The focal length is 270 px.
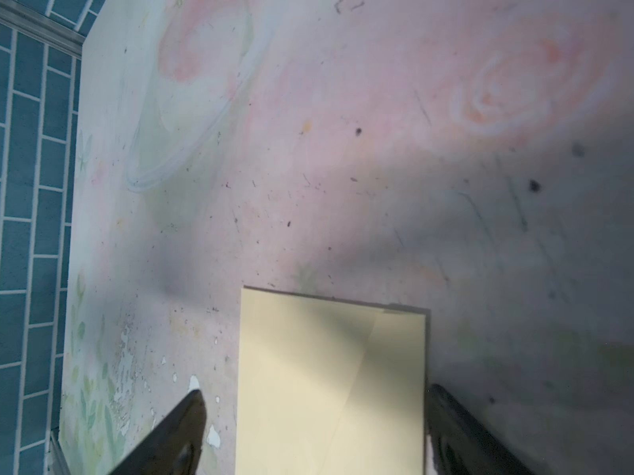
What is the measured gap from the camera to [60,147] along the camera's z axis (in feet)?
1.773

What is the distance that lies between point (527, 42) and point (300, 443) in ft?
0.577

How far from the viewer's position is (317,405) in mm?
124

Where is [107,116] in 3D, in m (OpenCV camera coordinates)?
(-0.299, -0.161, 0.384)

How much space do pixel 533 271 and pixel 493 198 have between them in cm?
2.4

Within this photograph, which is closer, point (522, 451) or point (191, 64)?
point (522, 451)

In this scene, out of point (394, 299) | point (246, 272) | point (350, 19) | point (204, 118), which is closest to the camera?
point (394, 299)

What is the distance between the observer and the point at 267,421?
0.144 metres

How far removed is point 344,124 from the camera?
0.129 meters

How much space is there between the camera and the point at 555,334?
0.078 m

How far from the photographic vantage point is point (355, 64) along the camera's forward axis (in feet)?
0.420

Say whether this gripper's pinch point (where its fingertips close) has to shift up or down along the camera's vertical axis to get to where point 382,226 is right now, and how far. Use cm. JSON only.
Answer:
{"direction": "up", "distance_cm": 5.8}

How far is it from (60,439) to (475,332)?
0.727 metres

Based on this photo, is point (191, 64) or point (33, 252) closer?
point (191, 64)

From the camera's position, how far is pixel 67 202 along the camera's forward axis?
545 mm

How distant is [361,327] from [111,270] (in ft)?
1.166

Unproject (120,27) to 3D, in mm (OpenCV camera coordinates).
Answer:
(-267, -265, 370)

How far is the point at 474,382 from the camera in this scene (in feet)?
0.289

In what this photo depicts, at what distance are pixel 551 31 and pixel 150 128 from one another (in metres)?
0.317

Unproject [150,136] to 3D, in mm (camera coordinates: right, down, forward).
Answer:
(-173, -98, 280)

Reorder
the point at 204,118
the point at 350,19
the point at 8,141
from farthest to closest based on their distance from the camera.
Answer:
the point at 8,141 → the point at 204,118 → the point at 350,19

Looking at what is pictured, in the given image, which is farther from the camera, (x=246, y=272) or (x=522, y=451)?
(x=246, y=272)

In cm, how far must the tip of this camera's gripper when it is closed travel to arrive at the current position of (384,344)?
3.6

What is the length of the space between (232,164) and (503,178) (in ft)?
0.509

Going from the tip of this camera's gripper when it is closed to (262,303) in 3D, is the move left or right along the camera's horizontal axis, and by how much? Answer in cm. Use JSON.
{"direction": "left", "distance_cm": 2.9}

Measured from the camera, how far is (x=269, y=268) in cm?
15.3

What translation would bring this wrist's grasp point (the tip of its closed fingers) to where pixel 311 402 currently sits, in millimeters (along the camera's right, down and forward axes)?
(0, 21, 35)
